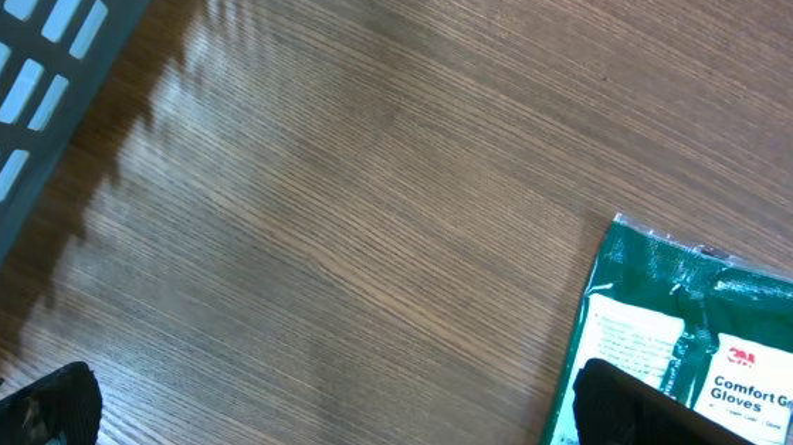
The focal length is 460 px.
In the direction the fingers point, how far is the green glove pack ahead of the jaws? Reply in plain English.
132 mm or so.
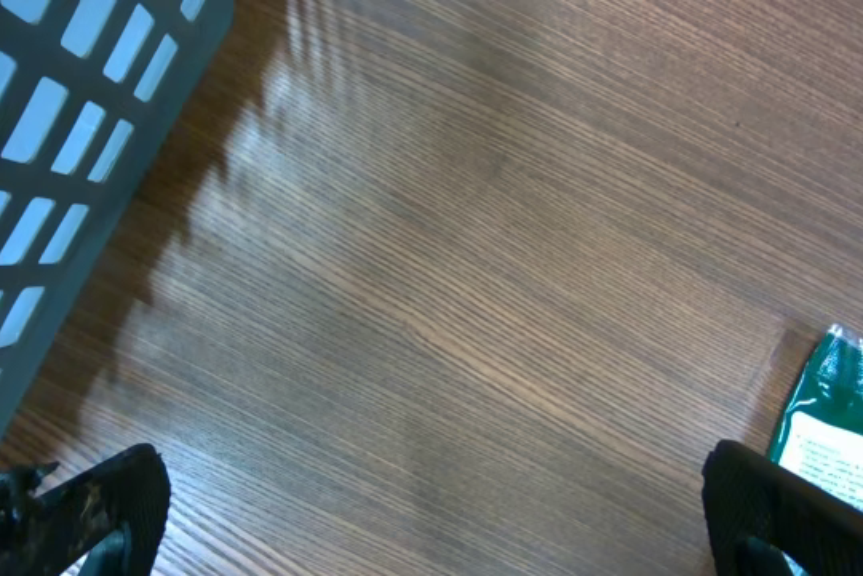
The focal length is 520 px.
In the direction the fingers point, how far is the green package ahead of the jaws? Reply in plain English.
125 mm or so.
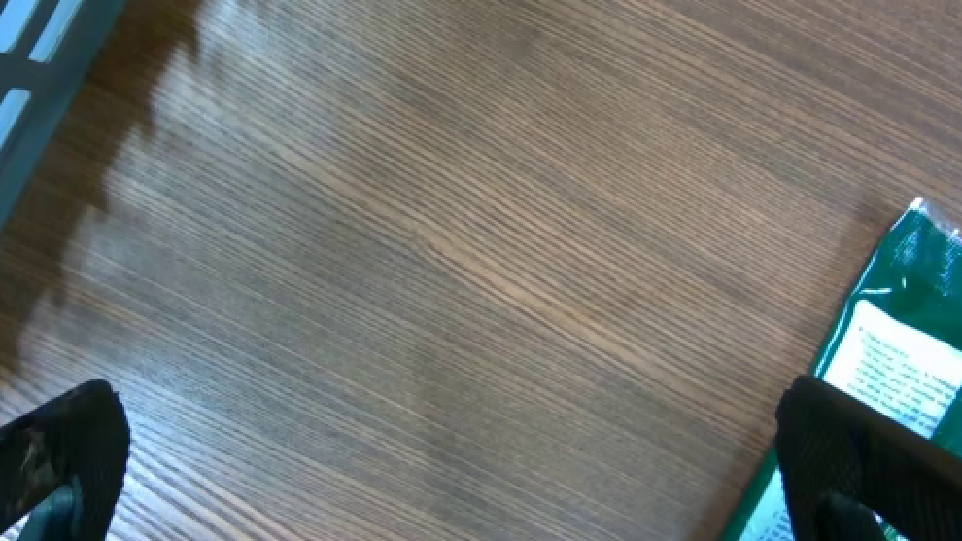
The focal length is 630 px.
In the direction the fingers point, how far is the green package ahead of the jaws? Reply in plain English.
128 mm or so.
